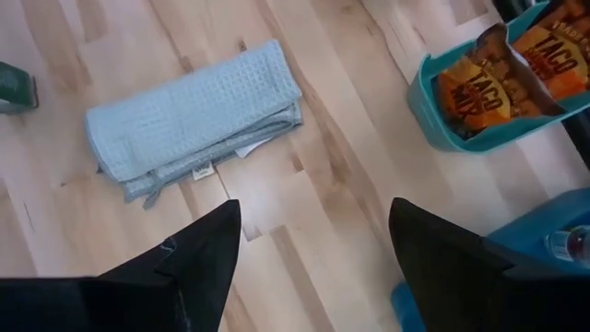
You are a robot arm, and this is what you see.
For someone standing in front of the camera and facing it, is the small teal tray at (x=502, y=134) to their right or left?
left
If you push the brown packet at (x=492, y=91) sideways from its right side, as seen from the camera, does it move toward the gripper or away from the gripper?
toward the gripper
